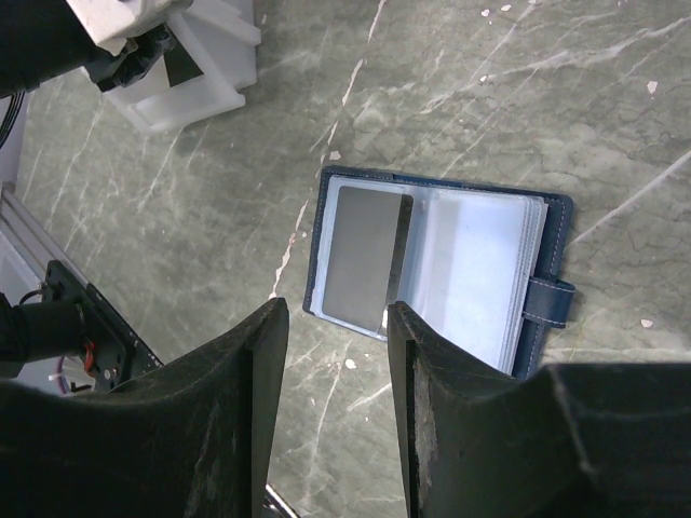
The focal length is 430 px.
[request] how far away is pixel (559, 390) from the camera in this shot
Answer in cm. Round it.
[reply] 4 centimetres
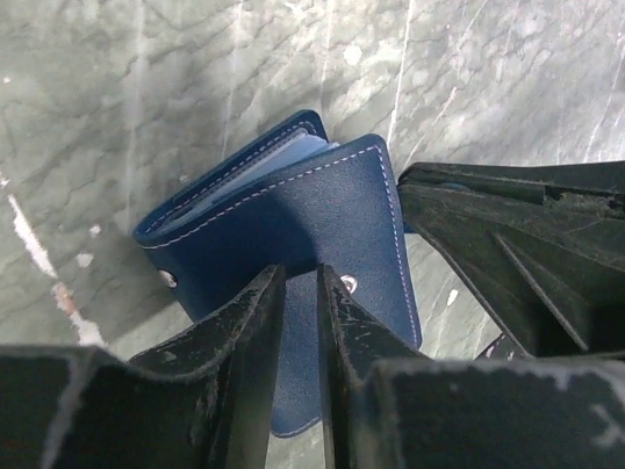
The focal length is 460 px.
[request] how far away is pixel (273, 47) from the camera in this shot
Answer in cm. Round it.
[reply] 14 centimetres
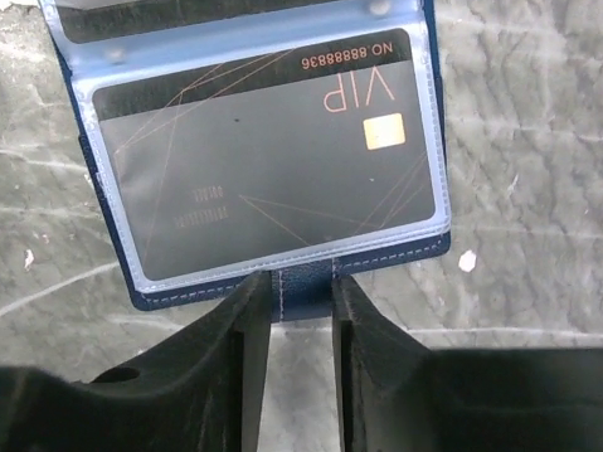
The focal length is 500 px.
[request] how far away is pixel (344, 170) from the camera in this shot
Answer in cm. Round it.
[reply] 14 centimetres
